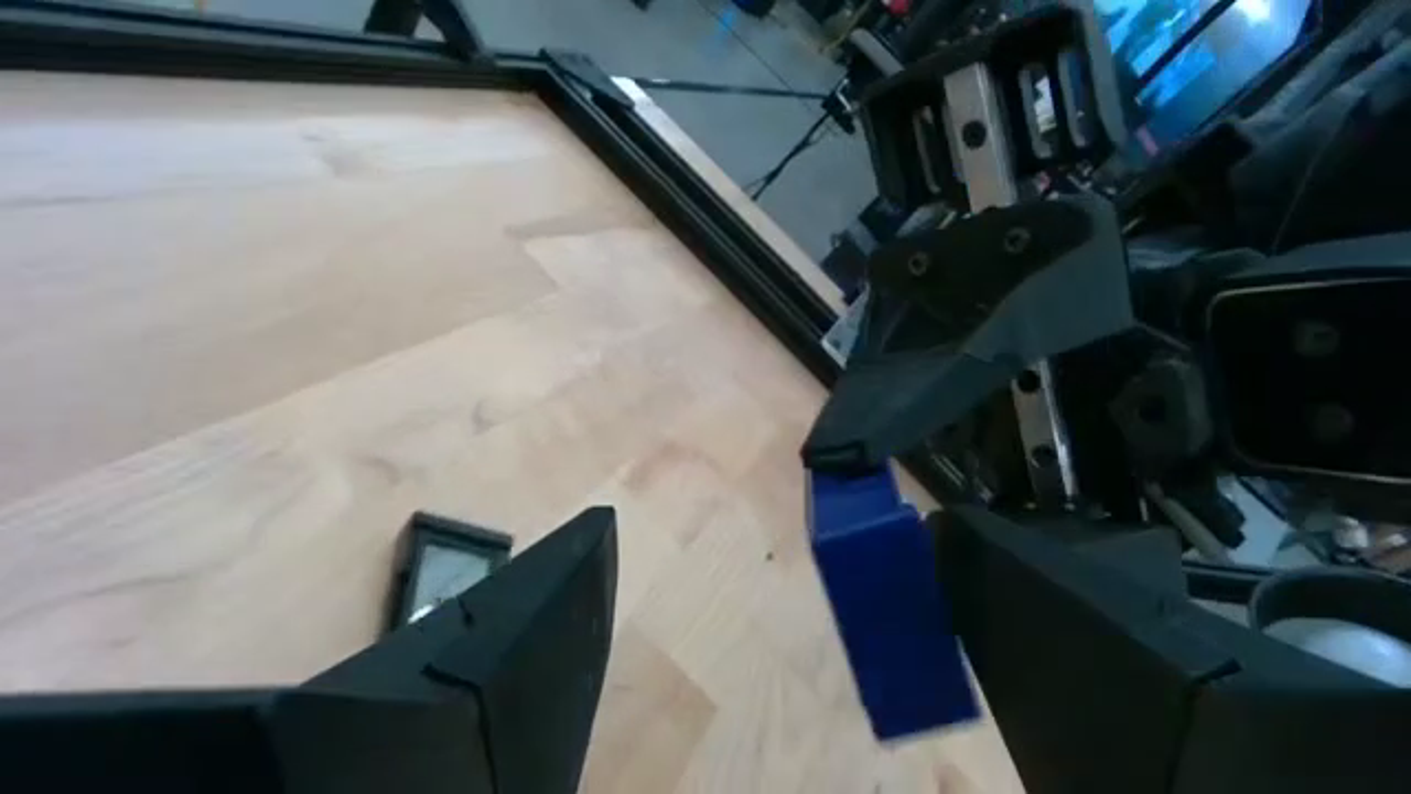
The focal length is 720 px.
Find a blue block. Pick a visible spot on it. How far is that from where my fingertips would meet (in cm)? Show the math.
Where the fingertips would meet: at (777, 529), depth ≈ 11.0 cm
Blue block: at (874, 550), depth ≈ 9.8 cm
Forward = object depth − fingertip depth = 9.8 − 11.0 = -1.2 cm
Right of the fingertips ≈ 1.2 cm
Down from the fingertips ≈ 0.1 cm
Straight-line distance = √(forward² + right² + down²) = √((-1.2)² + 1.2² + 0.1²) = 1.7 cm
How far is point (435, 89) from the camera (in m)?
0.436
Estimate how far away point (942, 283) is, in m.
0.164
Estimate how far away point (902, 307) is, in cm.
17.0
